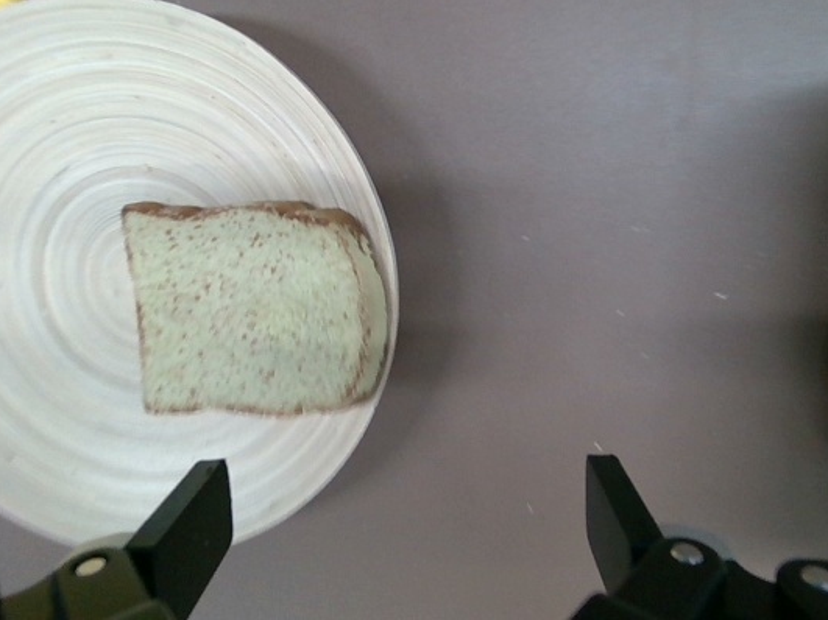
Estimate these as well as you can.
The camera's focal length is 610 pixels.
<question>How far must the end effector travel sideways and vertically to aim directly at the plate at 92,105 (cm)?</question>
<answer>17.9 centimeters left; 11.8 centimeters up.</answer>
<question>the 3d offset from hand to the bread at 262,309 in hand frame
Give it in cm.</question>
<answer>8.4 centimeters left; 1.1 centimeters up; 15.1 centimeters forward.</answer>
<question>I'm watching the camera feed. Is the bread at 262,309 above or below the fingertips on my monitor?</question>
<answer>Above.</answer>
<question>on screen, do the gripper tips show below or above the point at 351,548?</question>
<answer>Above.</answer>
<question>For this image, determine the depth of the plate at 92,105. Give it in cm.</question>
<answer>About 32.2 centimeters.</answer>
